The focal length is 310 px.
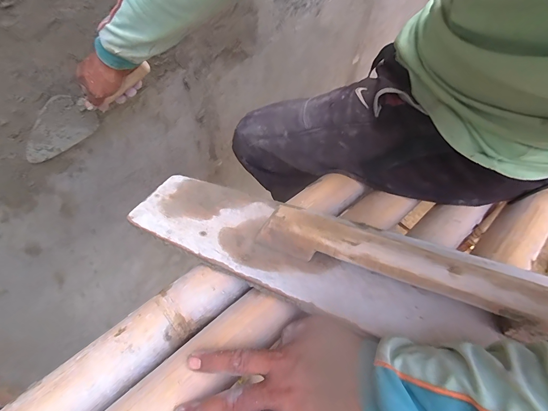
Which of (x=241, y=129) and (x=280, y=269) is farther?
(x=241, y=129)

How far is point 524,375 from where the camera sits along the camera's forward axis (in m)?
0.200

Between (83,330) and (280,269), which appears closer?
(280,269)

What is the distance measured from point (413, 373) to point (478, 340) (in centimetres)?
10.8

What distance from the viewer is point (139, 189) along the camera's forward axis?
2.849ft

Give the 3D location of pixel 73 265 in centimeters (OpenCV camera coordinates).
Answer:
(-55.0, 16.4, 84.1)

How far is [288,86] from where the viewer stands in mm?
1173

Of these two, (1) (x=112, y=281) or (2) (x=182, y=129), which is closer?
(2) (x=182, y=129)

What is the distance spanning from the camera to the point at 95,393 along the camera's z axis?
0.943ft

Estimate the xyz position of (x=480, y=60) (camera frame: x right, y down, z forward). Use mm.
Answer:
(186, -131, 277)

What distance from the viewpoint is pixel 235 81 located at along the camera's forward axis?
93.5 cm

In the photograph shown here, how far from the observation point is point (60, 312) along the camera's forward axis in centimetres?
91.0

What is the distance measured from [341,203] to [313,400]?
275 millimetres

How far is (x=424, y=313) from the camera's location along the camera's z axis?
1.044 ft

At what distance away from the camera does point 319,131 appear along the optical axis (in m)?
0.464

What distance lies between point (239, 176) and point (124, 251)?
46.6 cm

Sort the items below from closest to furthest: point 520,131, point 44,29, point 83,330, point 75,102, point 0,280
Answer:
point 520,131 → point 44,29 → point 75,102 → point 0,280 → point 83,330

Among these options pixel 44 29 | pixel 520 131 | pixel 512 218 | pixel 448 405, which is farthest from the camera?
pixel 44 29

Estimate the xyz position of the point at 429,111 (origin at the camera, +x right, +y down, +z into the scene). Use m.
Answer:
(0.198, -0.120, 0.392)

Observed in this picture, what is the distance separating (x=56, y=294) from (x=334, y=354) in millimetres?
881

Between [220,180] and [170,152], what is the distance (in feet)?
0.868

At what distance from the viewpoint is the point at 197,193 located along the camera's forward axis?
0.442 meters

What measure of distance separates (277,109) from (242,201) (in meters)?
0.198
